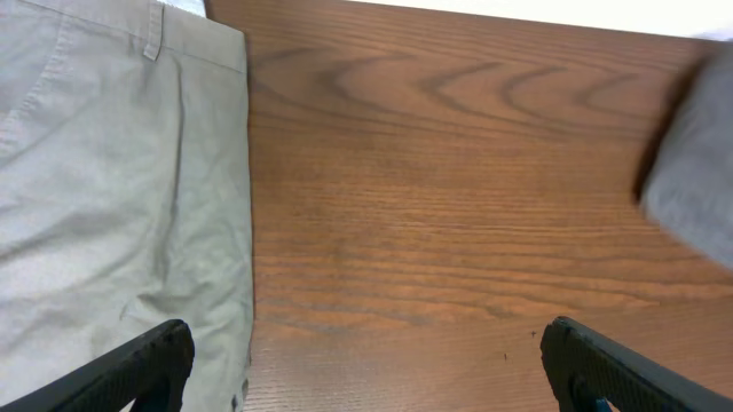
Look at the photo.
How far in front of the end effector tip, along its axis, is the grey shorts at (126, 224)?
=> 6.8 in.
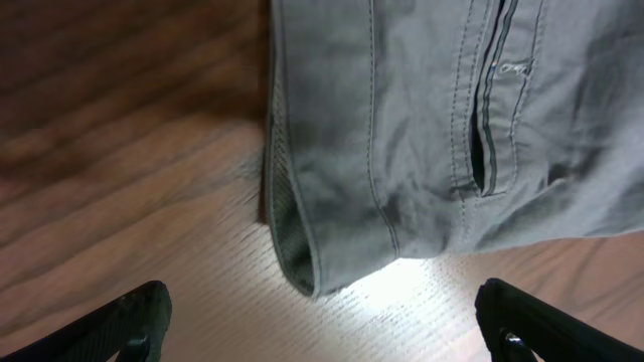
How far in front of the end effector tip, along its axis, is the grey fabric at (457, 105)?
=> 3.5 in.
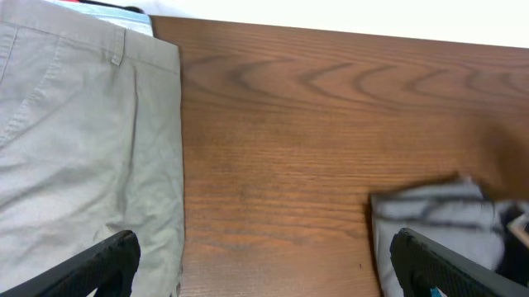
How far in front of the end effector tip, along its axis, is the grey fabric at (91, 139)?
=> 8.2 in.
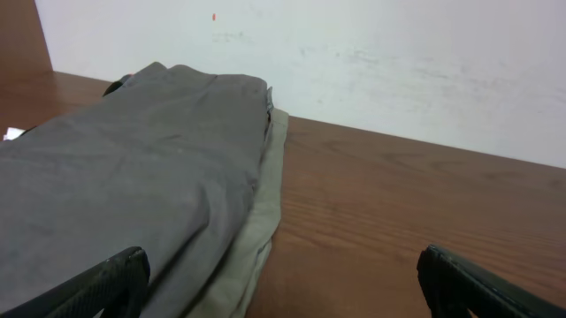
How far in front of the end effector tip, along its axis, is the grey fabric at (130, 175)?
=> 5.8 in.
